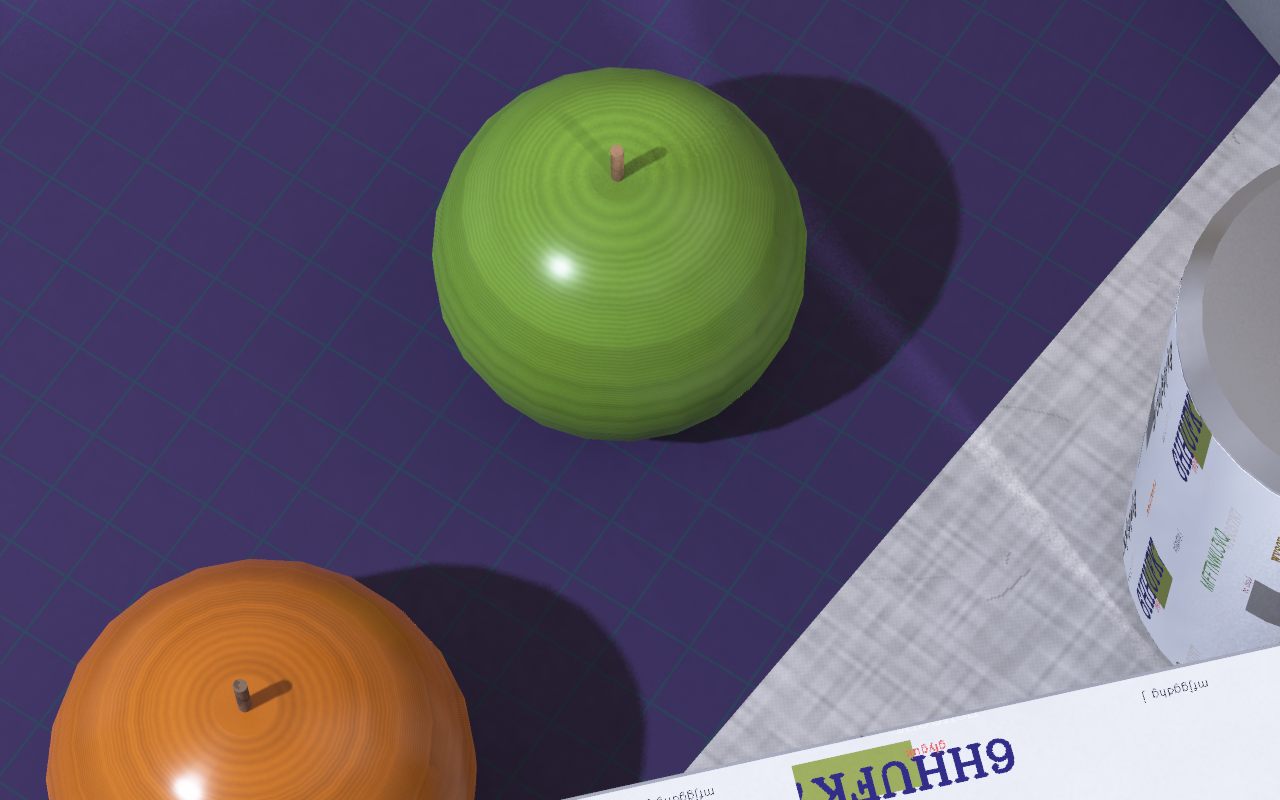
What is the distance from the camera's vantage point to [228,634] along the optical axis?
787mm

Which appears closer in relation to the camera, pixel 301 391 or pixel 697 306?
pixel 697 306

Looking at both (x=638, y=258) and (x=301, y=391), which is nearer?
(x=638, y=258)

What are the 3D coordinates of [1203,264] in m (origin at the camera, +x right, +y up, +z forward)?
(0.098, 0.024, 0.772)

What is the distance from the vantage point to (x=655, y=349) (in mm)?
828

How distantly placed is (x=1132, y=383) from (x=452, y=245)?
142 mm

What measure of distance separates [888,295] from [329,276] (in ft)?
0.369

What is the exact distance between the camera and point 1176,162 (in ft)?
2.960

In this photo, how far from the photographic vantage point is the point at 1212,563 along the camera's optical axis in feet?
2.625

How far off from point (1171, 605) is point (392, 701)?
0.497 ft

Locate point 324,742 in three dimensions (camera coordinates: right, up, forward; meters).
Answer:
(-0.055, -0.060, 0.779)

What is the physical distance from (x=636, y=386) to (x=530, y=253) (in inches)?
1.27

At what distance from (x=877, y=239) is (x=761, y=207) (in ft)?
0.214

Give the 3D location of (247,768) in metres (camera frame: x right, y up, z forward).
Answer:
(-0.069, -0.064, 0.776)

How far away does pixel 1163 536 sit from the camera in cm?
81.7

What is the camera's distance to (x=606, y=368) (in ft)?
2.723

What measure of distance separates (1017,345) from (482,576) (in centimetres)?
11.7

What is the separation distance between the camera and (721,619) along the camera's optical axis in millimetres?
862

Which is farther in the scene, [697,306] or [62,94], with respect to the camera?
[62,94]

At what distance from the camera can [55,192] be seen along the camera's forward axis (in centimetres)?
90.2

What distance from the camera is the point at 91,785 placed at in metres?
0.786
